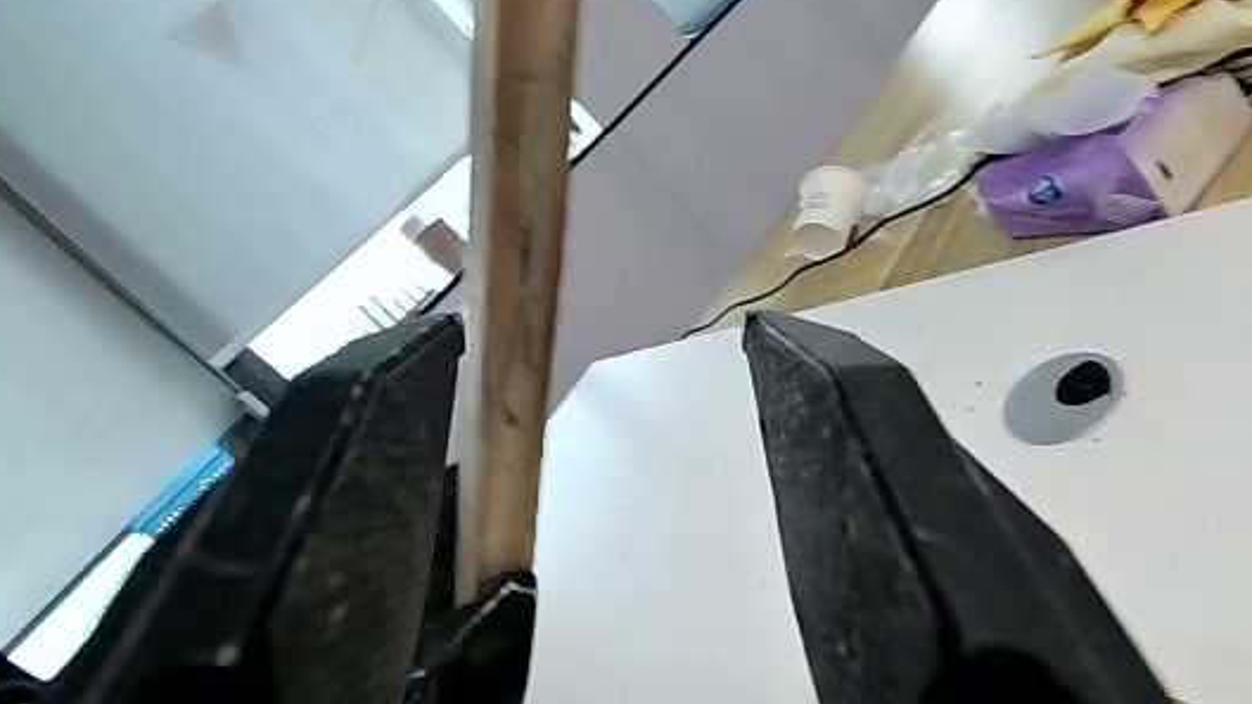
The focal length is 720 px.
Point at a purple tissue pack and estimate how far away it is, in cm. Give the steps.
Position in the image: (1141, 169)
Endpoints: (1105, 128), (1146, 221)
Span in pixels = √((1146 - 1105)² + (221 - 128)²) = 102 px
Physical span ≈ 5.9 cm
Distance = focal length · physical span / span in pixels = 720 · 5.9 / 102 = 41.6 cm
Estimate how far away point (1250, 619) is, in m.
0.230
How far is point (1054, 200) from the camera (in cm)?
44.8
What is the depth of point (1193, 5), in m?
0.436
